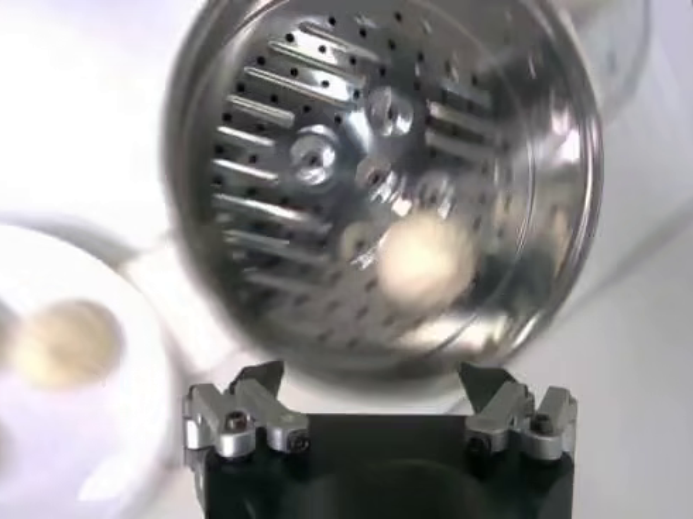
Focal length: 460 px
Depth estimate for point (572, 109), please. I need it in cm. Estimated at 36.4 cm.
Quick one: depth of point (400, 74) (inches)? The depth is 14.9 in.
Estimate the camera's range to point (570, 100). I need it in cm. Approximately 36.3 cm.
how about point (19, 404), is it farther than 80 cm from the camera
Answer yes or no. no
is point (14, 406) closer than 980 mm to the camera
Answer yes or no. yes
